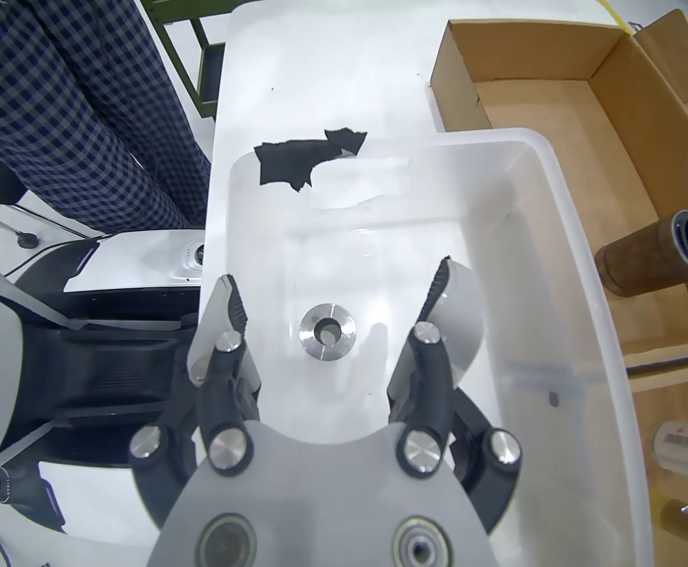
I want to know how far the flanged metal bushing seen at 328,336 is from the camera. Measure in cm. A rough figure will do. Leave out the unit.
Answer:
18
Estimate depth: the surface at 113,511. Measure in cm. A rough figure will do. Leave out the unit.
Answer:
38
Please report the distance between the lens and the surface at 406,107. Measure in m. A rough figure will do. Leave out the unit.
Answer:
0.29
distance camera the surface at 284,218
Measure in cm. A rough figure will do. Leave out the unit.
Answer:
23
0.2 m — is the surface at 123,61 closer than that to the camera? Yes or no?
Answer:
No
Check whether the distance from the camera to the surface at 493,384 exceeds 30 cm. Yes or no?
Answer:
No
